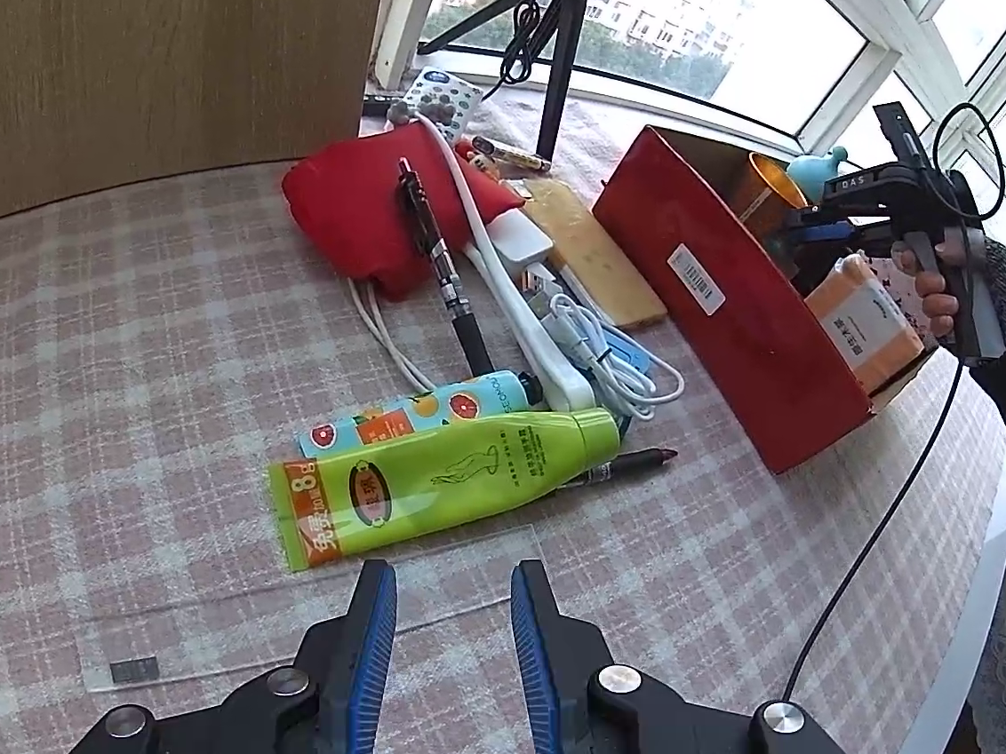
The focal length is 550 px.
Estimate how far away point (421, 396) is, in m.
0.244
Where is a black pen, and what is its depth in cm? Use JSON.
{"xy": [430, 245], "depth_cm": 26.6}
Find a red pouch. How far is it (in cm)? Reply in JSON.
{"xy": [341, 193], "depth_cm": 26.9}
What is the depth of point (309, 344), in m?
0.261
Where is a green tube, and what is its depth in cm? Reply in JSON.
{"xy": [445, 477], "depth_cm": 22.9}
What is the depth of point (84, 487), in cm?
19.0
